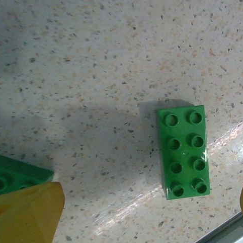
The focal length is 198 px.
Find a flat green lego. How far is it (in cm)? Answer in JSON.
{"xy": [184, 152], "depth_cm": 13.3}
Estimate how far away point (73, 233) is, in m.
0.152
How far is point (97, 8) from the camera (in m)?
0.140
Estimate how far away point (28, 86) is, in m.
0.141
